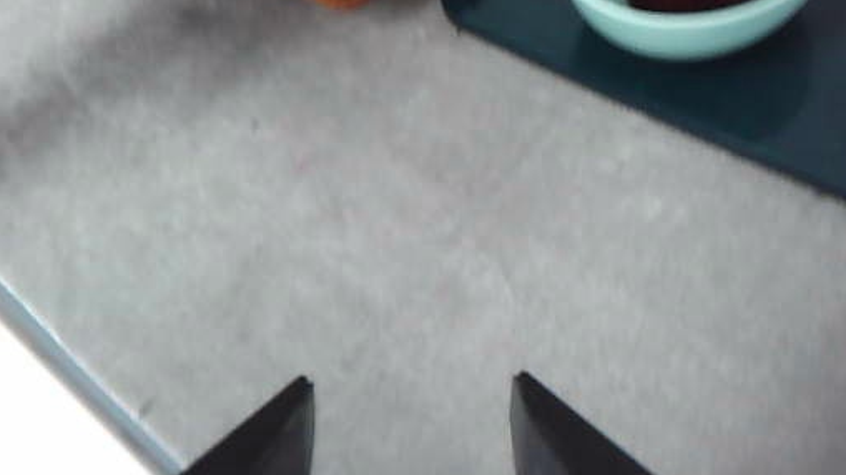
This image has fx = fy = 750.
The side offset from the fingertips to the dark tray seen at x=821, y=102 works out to 17.6 centimetres right.
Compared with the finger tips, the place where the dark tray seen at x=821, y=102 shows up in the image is higher.
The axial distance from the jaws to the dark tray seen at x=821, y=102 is 21.5 centimetres.
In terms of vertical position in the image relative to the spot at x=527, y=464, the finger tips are further up.
